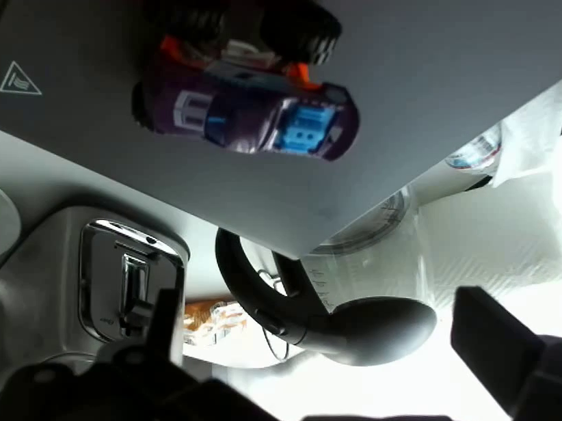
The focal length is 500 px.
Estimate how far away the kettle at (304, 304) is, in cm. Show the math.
True size ≈ 18.7 cm
Edge pixels: (222, 274), (418, 346)
Size in the image = √((418 − 222)² + (346 − 274)²) = 209 px
Distance from the camera = focal length × true size / size in the image = 500 × 18.7 / 209 = 44.7 cm
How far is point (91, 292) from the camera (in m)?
0.480
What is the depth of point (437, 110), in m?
0.225
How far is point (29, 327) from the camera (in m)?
0.499
